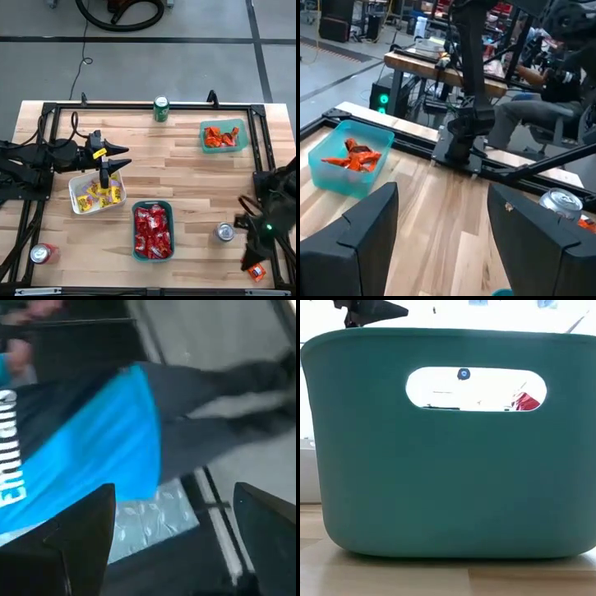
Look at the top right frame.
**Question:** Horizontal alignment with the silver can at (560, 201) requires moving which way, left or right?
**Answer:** The silver can at (560, 201)? right.

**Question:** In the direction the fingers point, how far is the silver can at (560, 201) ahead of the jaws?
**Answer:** About 11.1 inches, forward only.

